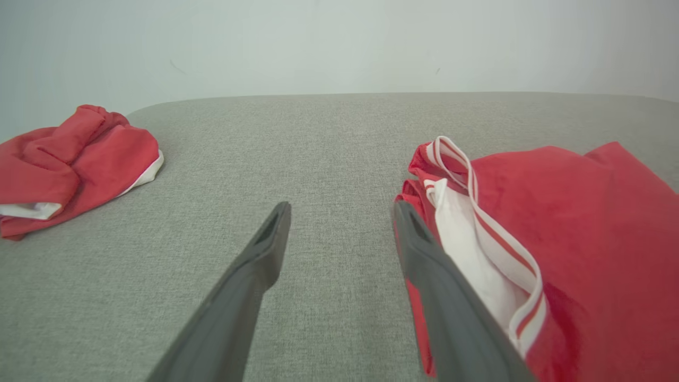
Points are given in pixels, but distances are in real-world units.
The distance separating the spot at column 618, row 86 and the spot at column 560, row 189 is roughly 75 centimeters.
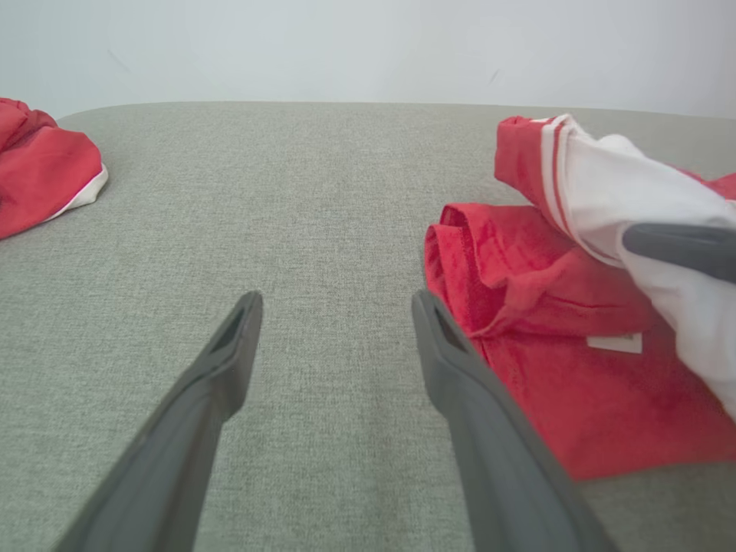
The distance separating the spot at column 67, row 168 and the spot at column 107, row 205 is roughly 4 centimeters.
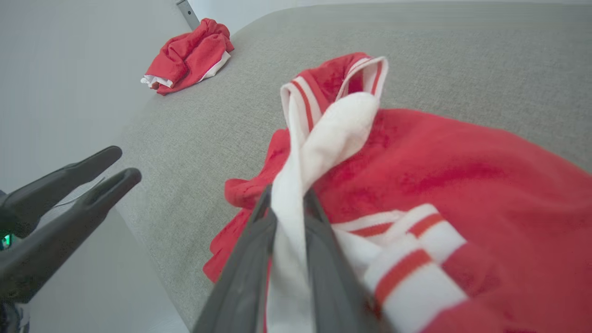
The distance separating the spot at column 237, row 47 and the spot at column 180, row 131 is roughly 19 centimeters.
